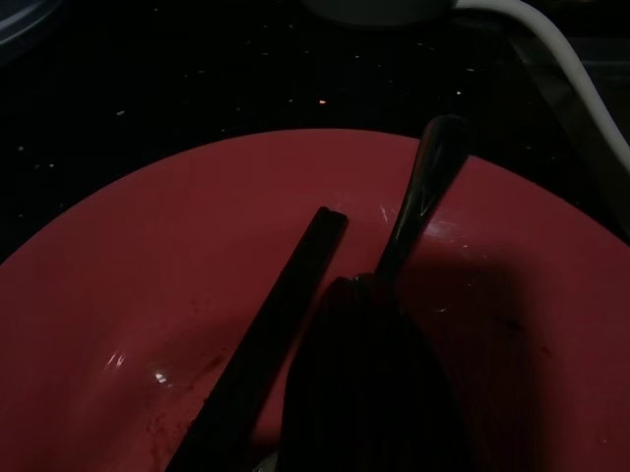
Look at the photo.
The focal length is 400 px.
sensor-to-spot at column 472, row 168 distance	11.7 centimetres.
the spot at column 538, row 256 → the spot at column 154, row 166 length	12.6 centimetres.
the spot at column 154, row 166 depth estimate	14.0 centimetres.
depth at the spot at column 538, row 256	10.6 centimetres.
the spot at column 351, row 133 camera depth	14.8 centimetres.
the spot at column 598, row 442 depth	10.3 centimetres.
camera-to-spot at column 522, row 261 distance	10.7 centimetres.
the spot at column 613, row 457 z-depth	10.0 centimetres.
